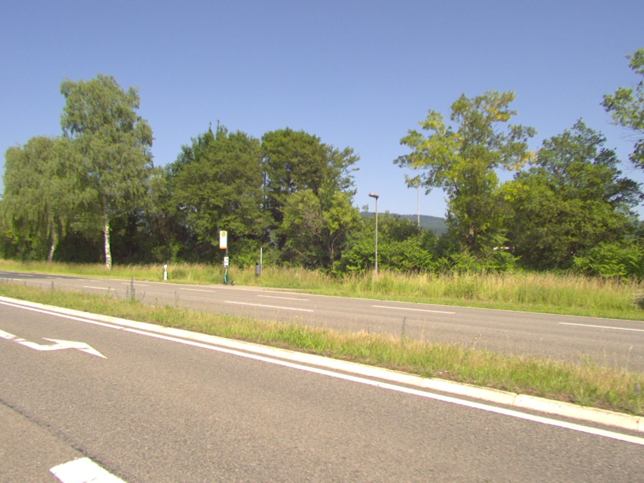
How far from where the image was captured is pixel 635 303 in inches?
644

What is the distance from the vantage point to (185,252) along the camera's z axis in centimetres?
5179

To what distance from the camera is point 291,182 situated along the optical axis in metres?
45.0

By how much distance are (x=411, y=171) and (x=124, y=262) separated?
42.0m

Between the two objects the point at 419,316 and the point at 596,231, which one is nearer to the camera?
the point at 419,316

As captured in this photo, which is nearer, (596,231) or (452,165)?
(596,231)

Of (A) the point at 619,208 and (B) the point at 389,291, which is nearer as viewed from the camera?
(B) the point at 389,291

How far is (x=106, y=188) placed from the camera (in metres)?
42.0

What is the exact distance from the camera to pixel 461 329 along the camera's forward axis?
10925 mm

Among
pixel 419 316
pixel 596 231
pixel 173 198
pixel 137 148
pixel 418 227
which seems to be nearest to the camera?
pixel 419 316

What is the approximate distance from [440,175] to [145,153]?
2697 centimetres

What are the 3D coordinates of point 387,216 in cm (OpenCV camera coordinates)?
(511, -191, 3729)

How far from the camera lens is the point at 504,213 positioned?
99.1 feet

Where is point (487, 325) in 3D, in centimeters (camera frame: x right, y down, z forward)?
(423, 209, 1226)

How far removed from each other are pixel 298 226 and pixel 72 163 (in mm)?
20665

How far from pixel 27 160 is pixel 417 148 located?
43.1m

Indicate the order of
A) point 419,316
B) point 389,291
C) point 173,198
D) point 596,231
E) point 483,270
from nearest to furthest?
point 419,316
point 389,291
point 596,231
point 483,270
point 173,198

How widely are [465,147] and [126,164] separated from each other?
28.7m

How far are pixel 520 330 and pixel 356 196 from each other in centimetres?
3349

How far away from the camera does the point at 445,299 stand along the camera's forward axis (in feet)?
66.3

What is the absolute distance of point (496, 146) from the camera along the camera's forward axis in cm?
3241

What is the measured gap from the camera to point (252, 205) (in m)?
41.7

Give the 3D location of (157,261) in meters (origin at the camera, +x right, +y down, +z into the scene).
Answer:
(-18.11, 2.21, 52.71)
